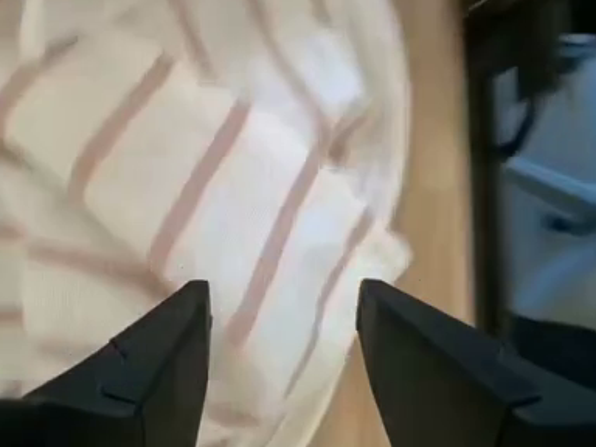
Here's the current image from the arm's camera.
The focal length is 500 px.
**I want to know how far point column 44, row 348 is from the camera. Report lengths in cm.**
17.9 centimetres

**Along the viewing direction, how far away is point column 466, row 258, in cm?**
23.9 centimetres

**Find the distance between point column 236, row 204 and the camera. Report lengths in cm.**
18.1 centimetres

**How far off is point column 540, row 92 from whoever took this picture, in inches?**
8.9 inches

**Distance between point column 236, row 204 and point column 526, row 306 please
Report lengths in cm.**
14.7 centimetres

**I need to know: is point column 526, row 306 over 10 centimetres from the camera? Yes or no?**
Yes

